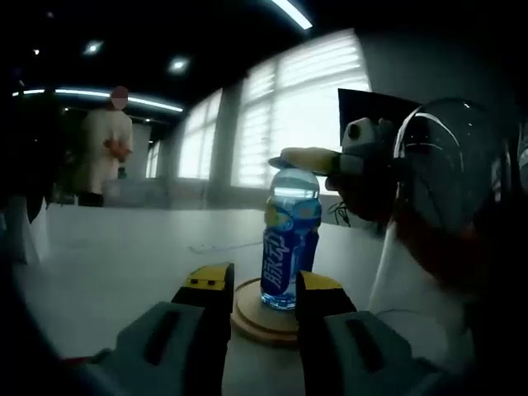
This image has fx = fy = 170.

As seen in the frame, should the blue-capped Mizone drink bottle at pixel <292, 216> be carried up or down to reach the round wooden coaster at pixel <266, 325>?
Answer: down
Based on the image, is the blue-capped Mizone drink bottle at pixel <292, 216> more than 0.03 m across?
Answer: yep
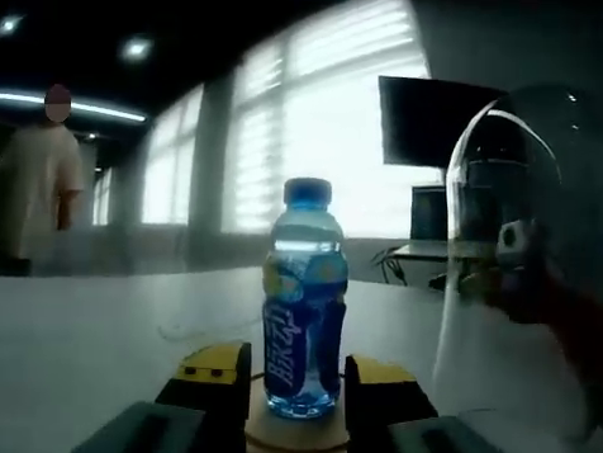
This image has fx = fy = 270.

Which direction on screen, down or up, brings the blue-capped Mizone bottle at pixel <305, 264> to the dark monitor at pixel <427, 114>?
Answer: up
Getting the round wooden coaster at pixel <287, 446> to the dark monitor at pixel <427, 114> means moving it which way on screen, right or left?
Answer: right
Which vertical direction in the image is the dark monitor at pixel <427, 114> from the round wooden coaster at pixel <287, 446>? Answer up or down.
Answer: up
